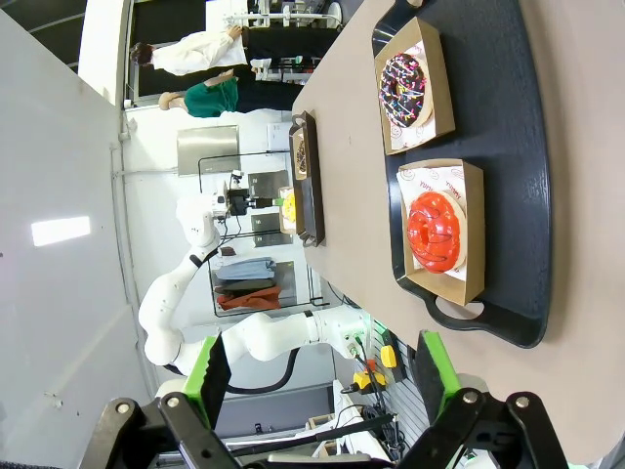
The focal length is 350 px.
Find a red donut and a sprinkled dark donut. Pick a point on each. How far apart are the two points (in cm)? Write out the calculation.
Red donut: at (437, 222), depth ≈ 35.0 cm
Sprinkled dark donut: at (402, 78), depth ≈ 37.2 cm
Offset across the image ≈ 17.0 cm
Depth offset = 37.2 - 35.0 = 2.2 cm
Total distance = sqrt(offset across the image^2 + depth offset^2) = sqrt(17.0^2 + 2.2^2) = 17.1 cm
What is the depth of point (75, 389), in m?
2.257
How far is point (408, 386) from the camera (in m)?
0.856
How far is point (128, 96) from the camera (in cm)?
408.1
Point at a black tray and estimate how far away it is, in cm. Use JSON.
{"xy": [498, 137], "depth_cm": 29.1}
